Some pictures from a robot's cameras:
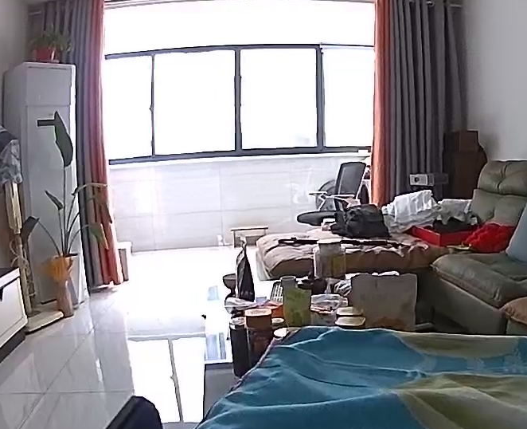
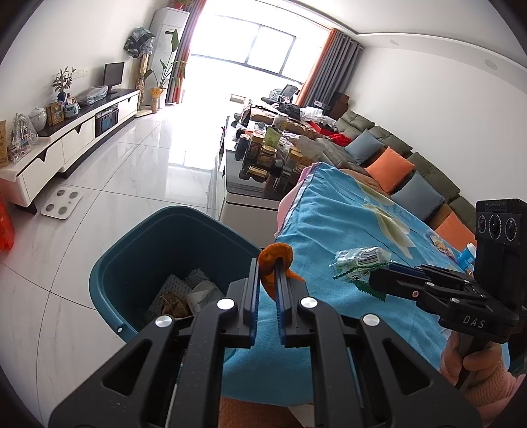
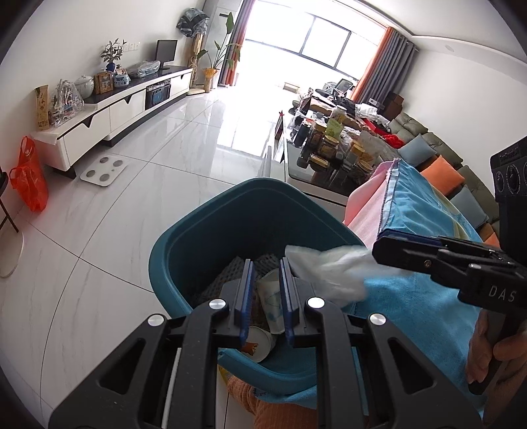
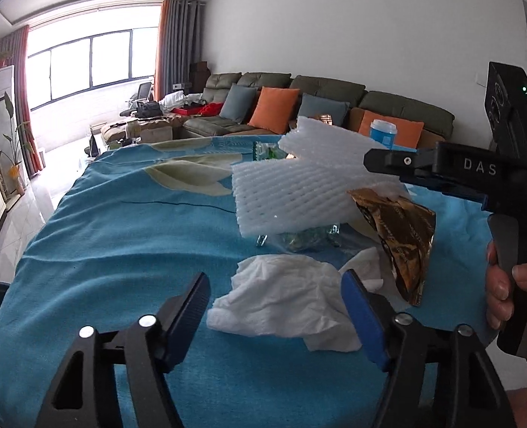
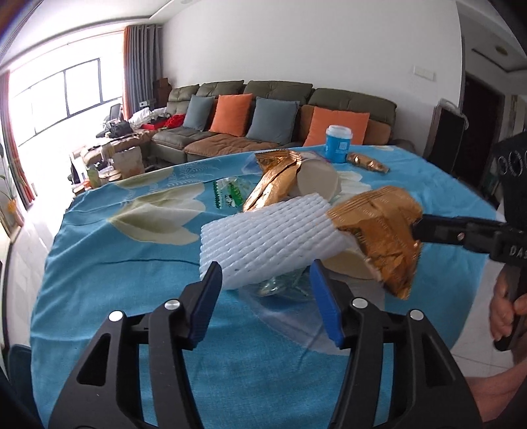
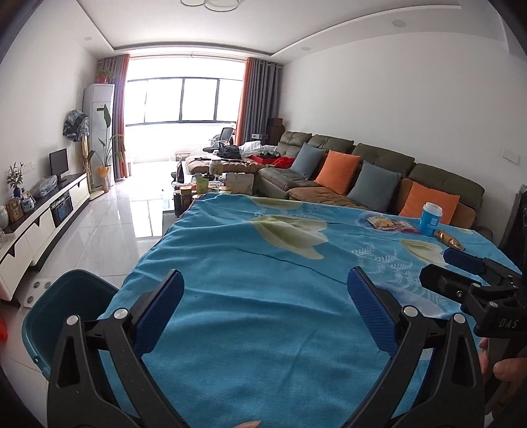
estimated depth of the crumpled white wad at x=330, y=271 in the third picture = 0.14 metres
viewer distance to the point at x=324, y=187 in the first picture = 4.82 metres
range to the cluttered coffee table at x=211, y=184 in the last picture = 1.22 metres
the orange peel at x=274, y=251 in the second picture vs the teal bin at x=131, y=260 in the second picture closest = The orange peel
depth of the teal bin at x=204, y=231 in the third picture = 0.22 metres
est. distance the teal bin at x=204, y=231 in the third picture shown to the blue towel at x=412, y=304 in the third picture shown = 0.22 metres
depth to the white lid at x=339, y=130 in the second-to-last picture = 0.38 metres
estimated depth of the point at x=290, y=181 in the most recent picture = 1.93 metres
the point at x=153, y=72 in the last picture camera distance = 2.88 metres
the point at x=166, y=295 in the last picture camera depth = 0.08 metres
